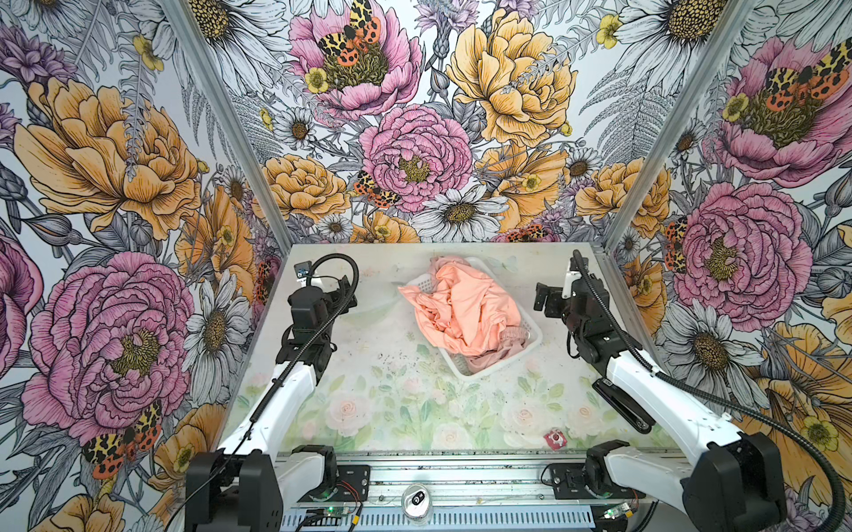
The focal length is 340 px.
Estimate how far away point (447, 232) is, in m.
1.244
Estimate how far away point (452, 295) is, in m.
0.925
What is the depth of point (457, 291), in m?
0.930
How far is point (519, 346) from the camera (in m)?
0.822
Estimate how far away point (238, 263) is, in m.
0.971
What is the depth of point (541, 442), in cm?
81.7
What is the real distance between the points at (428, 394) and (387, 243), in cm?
59.9
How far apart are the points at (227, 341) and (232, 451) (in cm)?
58.5
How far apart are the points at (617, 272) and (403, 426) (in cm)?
92.1
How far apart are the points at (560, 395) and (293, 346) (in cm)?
67.4
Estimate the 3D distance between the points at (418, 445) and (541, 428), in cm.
30.9
